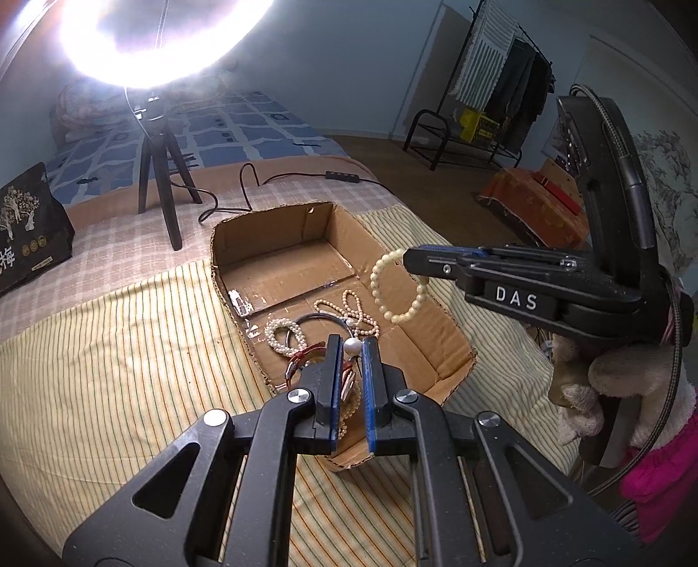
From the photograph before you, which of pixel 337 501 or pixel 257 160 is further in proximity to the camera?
pixel 257 160

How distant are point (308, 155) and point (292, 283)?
0.44 meters

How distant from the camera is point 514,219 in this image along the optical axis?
1.40m

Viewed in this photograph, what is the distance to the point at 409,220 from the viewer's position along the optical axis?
18.14 inches

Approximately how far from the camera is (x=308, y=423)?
0.225 ft

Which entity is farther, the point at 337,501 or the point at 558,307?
the point at 337,501

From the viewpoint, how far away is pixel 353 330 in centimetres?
28.1

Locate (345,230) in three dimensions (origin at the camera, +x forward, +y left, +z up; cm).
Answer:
(33.7, 0.6, 5.6)

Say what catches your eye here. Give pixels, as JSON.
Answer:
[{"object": "dark bangle", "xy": [321, 316]}, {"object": "thin pearl strand", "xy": [356, 308]}, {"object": "single white pearl", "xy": [352, 347]}]

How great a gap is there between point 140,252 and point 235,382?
0.23 meters

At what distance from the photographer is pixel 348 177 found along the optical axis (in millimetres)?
525

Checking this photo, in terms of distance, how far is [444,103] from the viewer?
6.055 ft

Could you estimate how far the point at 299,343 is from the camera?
9.98 inches

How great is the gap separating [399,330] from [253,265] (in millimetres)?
186

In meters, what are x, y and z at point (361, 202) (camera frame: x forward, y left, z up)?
(0.480, -0.021, 0.133)

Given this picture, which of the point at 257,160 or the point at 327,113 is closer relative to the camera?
the point at 257,160

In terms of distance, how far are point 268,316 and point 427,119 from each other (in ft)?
7.02

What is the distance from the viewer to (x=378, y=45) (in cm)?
129.5
